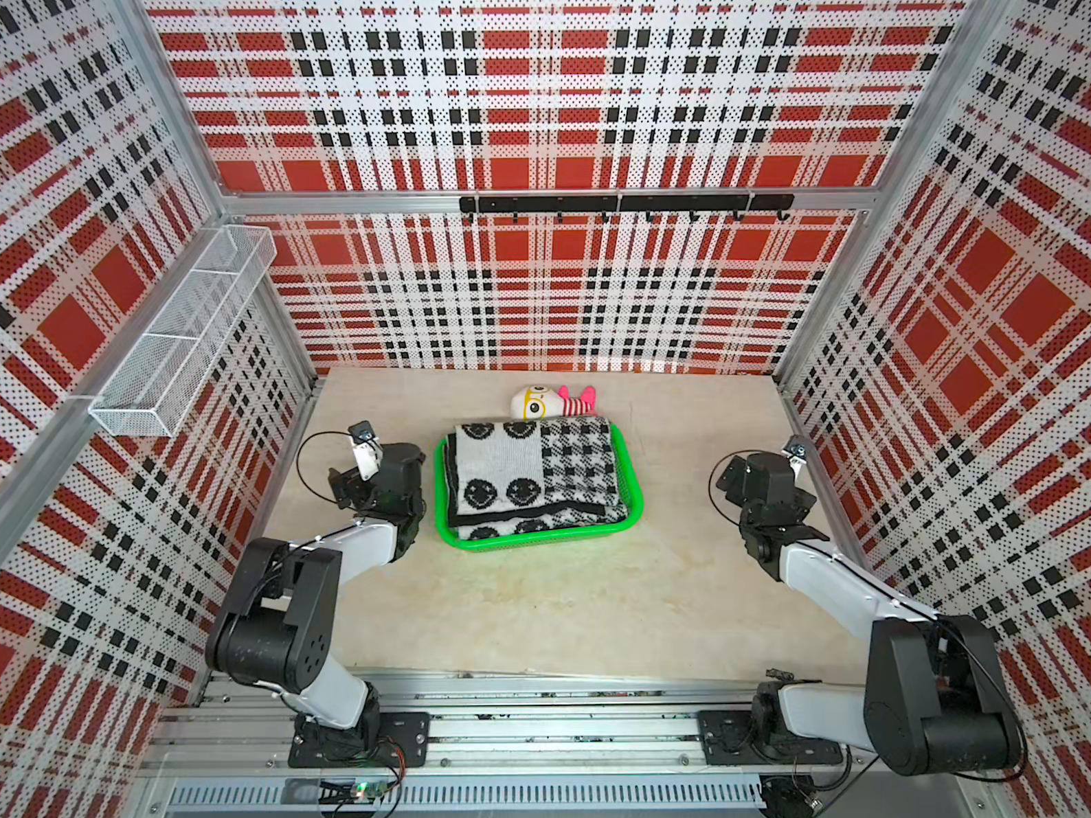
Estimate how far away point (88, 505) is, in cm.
65.2
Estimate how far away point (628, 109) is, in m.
0.812
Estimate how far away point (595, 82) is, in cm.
78.2
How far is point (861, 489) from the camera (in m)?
1.001
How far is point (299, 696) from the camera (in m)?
0.460
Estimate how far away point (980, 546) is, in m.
0.741
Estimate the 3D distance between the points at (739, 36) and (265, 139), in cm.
76.7
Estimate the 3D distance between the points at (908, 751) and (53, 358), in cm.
97.1
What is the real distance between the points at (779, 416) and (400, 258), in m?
0.913
